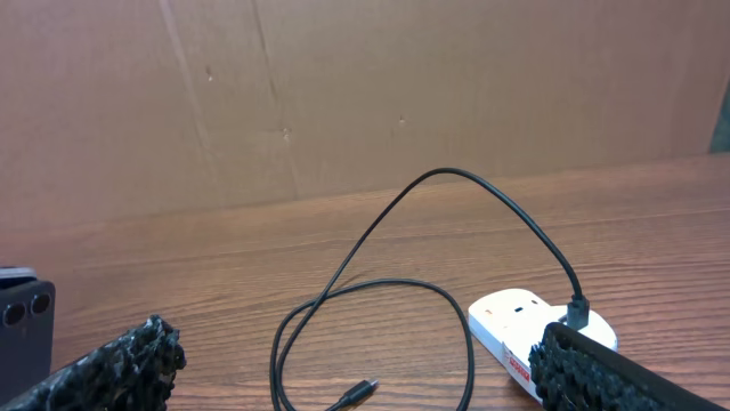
Input: Tell me the distance from the camera to the dark phone at (26, 292). Answer in inches. Reply in plain English.
Output: The z-distance from the camera to the dark phone at (26, 292) is 9.2 inches.
Input: Relative to where the hand is now, is the dark phone at (26, 292) left or right? Reply in plain English.
Output: The dark phone at (26, 292) is positioned to the gripper's left.
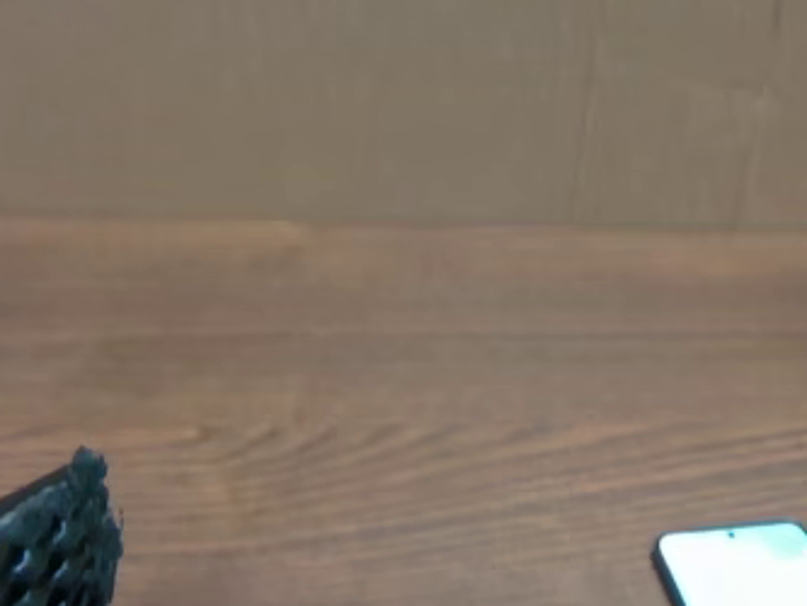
Input: Tell me the distance from the camera to the phone at (764, 604). Answer in inches. Reply in plain English.
Output: The z-distance from the camera to the phone at (764, 604) is 12.9 inches.
Input: Relative to where the hand is now, is the phone at (764, 604) left or right? Reply in plain English.
Output: The phone at (764, 604) is positioned to the gripper's right.
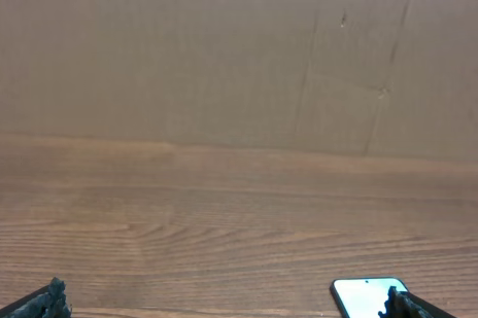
Input: Tell me the distance from the camera to the phone at (360, 293). Answer in inches. Reply in plain English.
Output: The z-distance from the camera to the phone at (360, 293) is 12.7 inches.
Input: Relative to where the hand is now, is the phone at (360, 293) left or right? Reply in plain English.
Output: The phone at (360, 293) is positioned to the gripper's right.
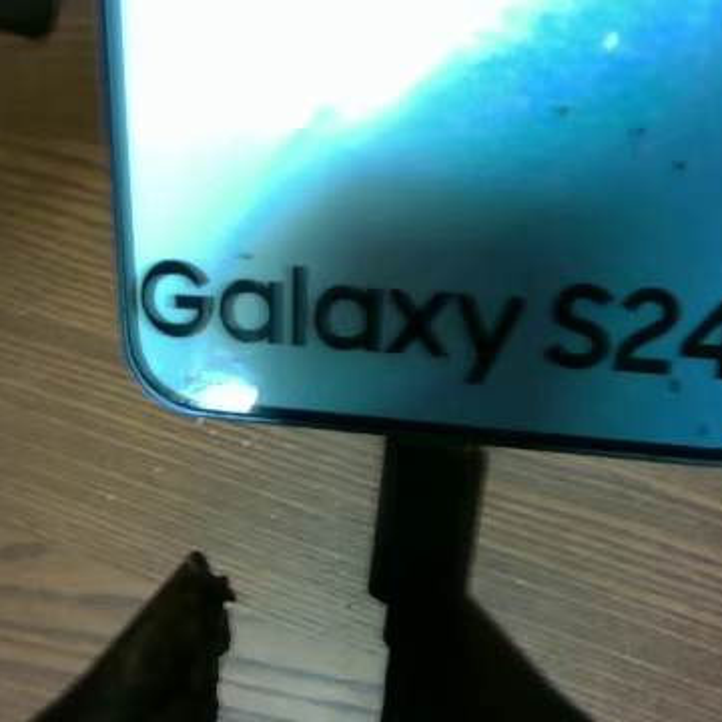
Input: Tell me the distance from the camera to the phone at (498, 211). Answer in inches. Reply in plain English.
Output: The z-distance from the camera to the phone at (498, 211) is 2.5 inches.
Input: Relative to where the hand is now, is the phone at (498, 211) left or right? Reply in plain English.
Output: The phone at (498, 211) is positioned to the gripper's right.
